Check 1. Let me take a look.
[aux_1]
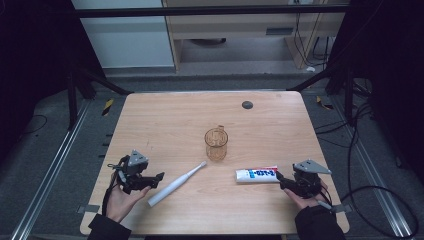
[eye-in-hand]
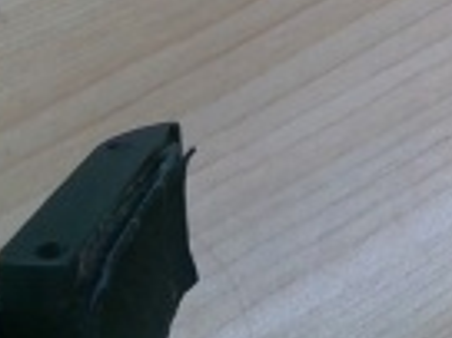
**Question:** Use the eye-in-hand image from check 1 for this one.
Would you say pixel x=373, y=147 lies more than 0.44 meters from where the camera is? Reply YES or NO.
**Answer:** NO

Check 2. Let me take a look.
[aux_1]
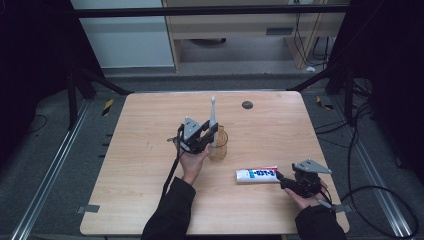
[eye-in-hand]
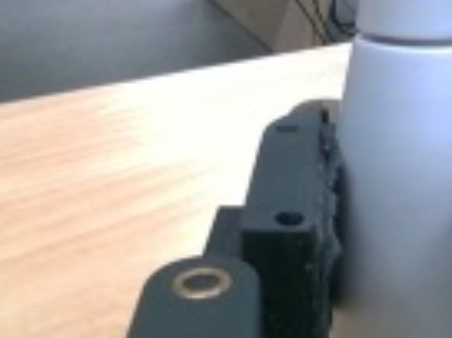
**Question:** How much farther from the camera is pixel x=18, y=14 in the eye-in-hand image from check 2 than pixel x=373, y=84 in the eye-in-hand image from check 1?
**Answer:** 1.657 meters

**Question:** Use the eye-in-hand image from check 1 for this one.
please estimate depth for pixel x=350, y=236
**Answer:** 0.172 meters

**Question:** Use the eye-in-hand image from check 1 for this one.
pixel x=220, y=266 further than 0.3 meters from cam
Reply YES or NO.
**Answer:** NO

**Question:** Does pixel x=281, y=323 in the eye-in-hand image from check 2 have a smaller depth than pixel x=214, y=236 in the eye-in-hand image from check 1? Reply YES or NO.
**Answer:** YES

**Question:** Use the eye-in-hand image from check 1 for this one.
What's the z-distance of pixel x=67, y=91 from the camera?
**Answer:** 0.199 meters

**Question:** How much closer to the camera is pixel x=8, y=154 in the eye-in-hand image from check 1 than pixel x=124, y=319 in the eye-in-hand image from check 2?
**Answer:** 0.081 meters

